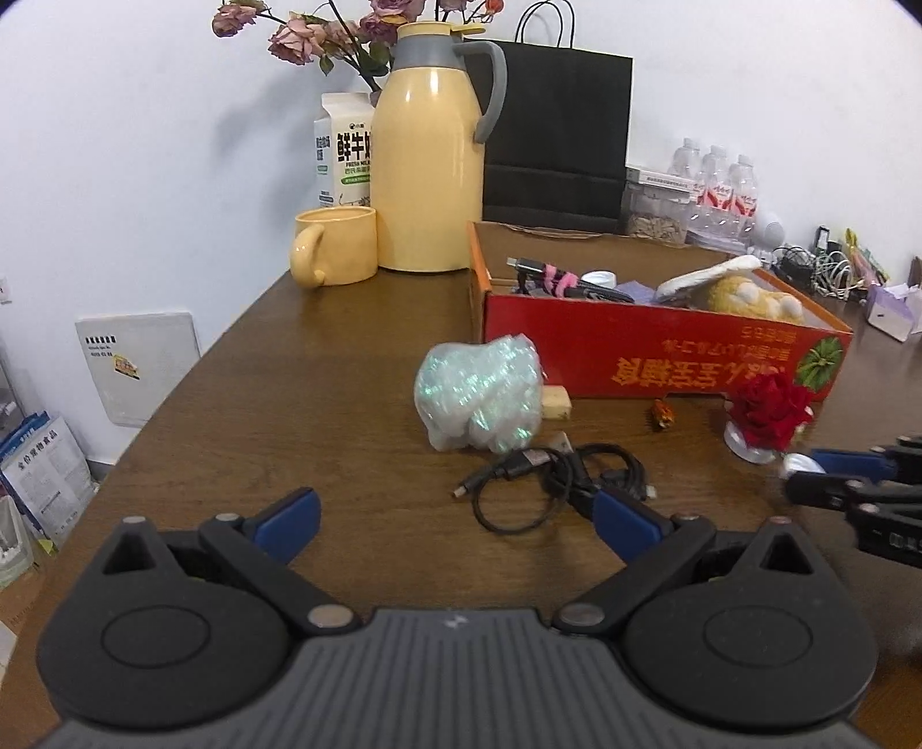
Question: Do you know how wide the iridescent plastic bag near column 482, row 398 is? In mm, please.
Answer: about 65 millimetres

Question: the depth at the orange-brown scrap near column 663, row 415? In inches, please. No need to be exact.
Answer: about 10 inches

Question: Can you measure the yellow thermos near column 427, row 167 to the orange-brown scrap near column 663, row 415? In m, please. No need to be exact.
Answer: about 0.36 metres

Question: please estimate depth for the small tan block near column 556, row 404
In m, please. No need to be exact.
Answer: about 0.25 metres

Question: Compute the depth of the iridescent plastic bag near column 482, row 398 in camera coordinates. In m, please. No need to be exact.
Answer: about 0.20 metres

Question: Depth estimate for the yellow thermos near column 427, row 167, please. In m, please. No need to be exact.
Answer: about 0.43 metres

